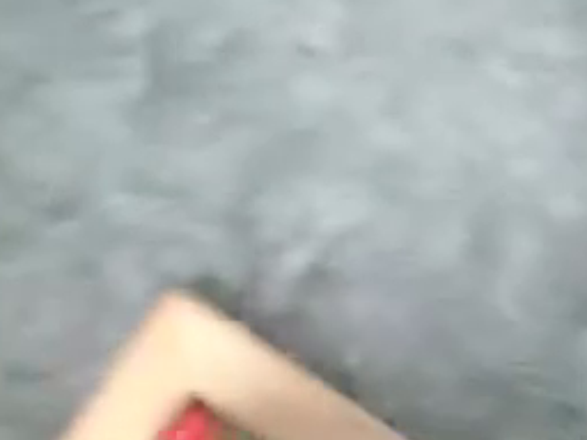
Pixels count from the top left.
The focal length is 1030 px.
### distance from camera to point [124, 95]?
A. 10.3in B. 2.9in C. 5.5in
C

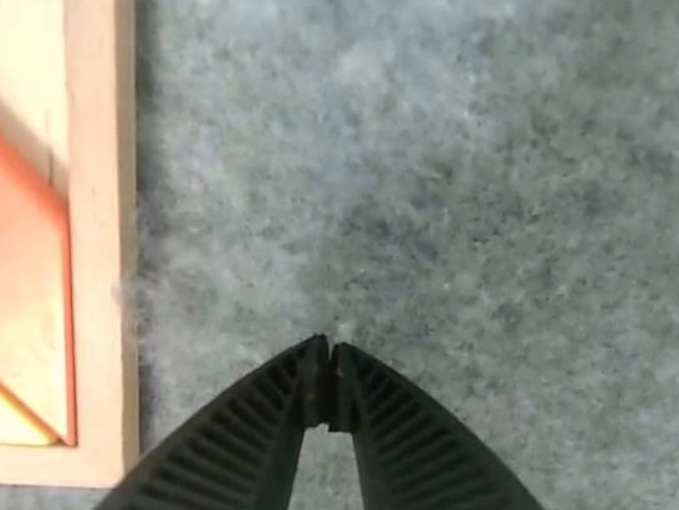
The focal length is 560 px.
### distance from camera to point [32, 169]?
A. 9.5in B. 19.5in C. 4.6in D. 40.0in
C

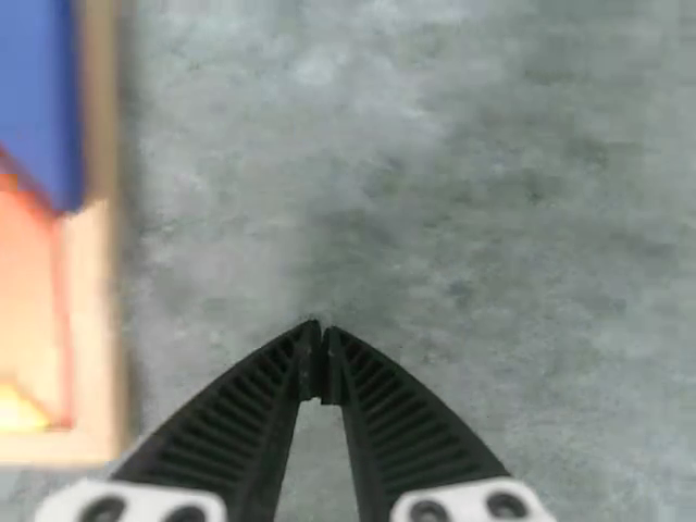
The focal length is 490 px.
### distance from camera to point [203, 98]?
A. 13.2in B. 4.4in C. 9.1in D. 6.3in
B

